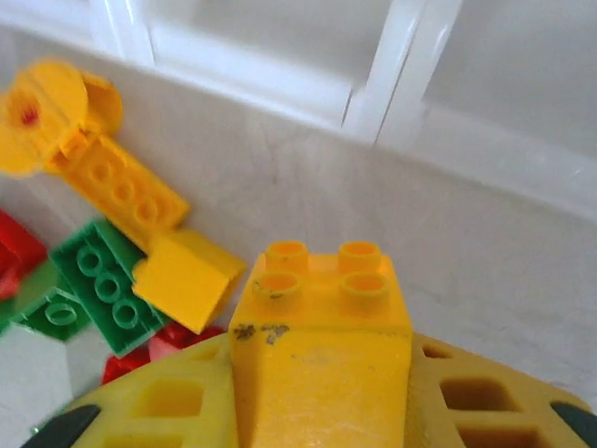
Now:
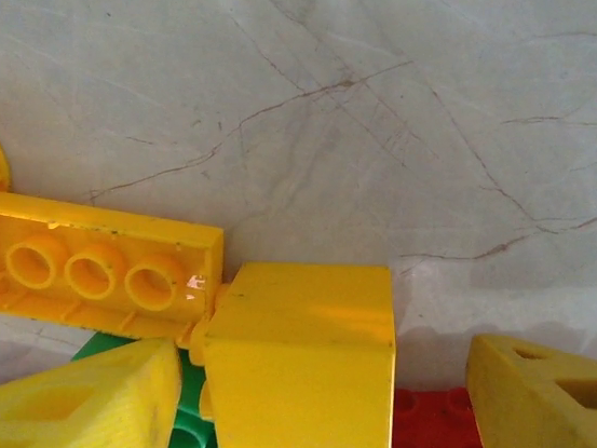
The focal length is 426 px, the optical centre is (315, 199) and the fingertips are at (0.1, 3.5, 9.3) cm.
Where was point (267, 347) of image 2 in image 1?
[182, 252]
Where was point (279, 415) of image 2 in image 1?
[168, 283]
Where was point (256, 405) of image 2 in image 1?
[162, 274]
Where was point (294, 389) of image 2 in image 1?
[181, 274]
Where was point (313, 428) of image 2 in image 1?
[178, 296]
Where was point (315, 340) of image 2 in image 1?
[202, 259]
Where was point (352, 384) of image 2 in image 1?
[205, 284]
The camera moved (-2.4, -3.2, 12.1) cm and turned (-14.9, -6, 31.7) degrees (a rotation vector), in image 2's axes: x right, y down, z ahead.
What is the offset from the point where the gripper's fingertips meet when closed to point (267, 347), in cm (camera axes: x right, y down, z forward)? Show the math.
In image 1: (182, 252)
Lens distortion: small
With the camera's turn undone = (182, 252) rotated by (14.9, 6, -31.7) degrees = (246, 194)
Disparity in y = 194 − 347 = -153 px
Pixels from centre = 194 − 199 = -5 px
Depth = (focal length × move down − pixels from centre × move ahead) / disparity = (426 × (-3.2) − (-5) × 12.1) / (-153) = (-1363.2 − (-60.5)) / (-153) = -1302.7 / (-153) = 8.5 cm
Right of the camera = (x − centre x) × depth / focal length = (267 − 315) × 8.5 / 426 = -1.0 cm
Down from the camera = (y − centre y) × depth / focal length = (347 − 199) × 8.5 / 426 = 3.0 cm
Offset = (right, down, depth) − fingertips = (-1.0, 3.0, 8.5) − (0.1, 3.5, 9.3) = (-1.1, -0.5, -0.8) cm
Between the fingers? yes
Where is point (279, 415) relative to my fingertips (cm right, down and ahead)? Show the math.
In image 1: (168, 283)
Lens distortion: small
With the camera's turn undone = (168, 283) rotated by (14.9, 6, -31.7) degrees = (251, 225)
Disparity in y = 225 − 415 = -190 px
Pixels from centre = 225 − 199 = 26 px
Depth = (focal length × move down − pixels from centre × move ahead) / disparity = (426 × (-3.2) − 26 × 12.1) / (-190) = (-1363.2 − 314.6) / (-190) = -1677.8 / (-190) = 8.8 cm
Right of the camera = (x − centre x) × depth / focal length = (279 − 315) × 8.8 / 426 = -0.7 cm
Down from the camera = (y − centre y) × depth / focal length = (415 − 199) × 8.8 / 426 = 4.5 cm
Offset = (right, down, depth) − fingertips = (-0.7, 4.5, 8.8) − (0.1, 3.5, 9.3) = (-0.8, 1.0, -0.5) cm
Between the fingers? yes
